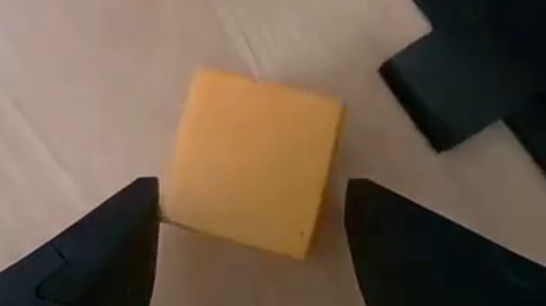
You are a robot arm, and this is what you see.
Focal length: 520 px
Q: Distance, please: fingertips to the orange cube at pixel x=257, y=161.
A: 0.6 inches in a straight line.
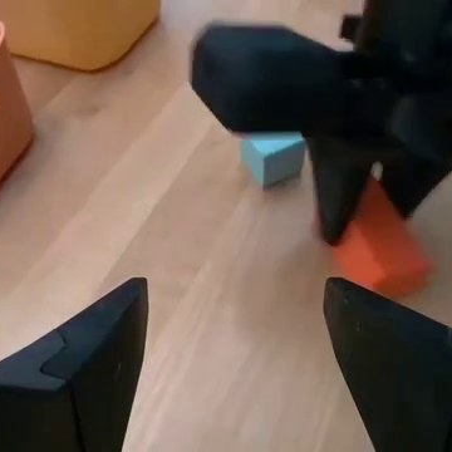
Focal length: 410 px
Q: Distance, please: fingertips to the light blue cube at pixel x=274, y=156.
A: 5.9 inches in a straight line.
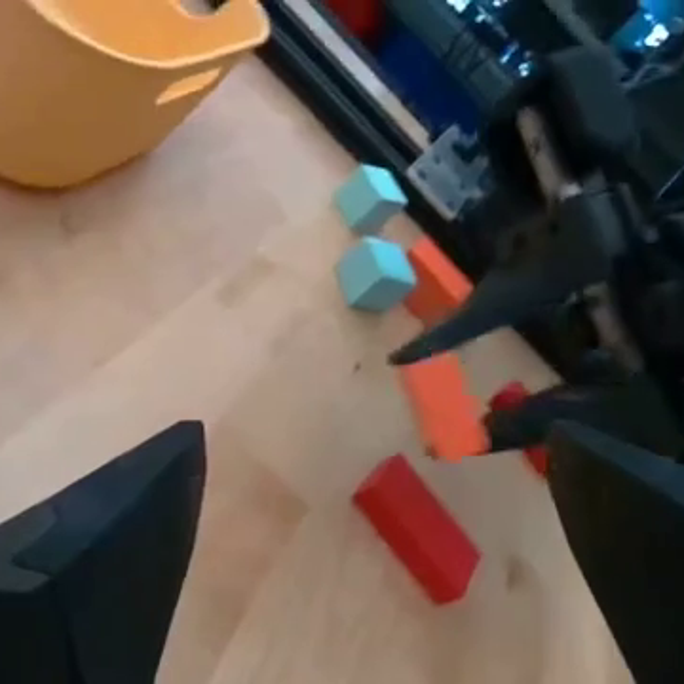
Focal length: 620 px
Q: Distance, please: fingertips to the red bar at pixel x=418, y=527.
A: 6.6 inches in a straight line.
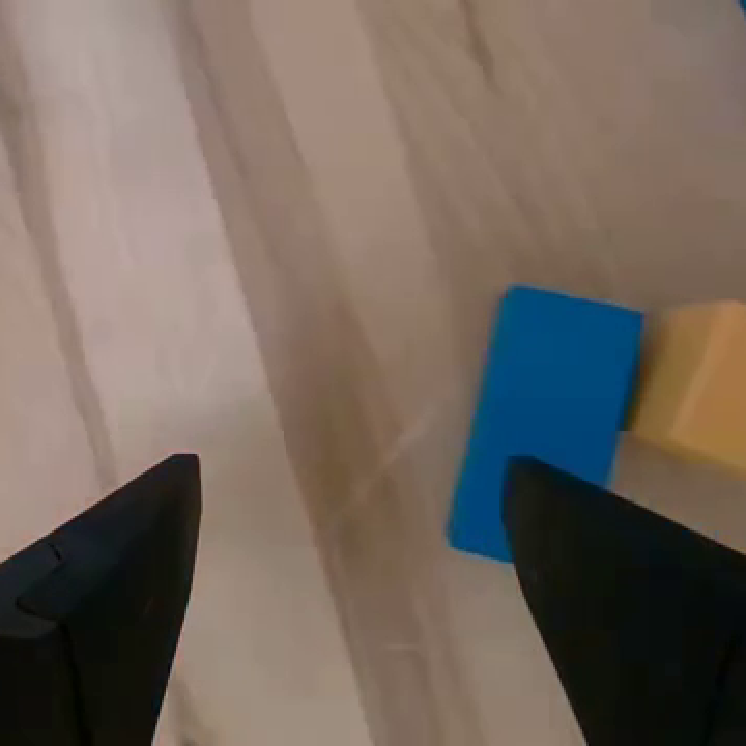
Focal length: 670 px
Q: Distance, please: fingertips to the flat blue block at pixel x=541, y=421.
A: 2.3 inches in a straight line.
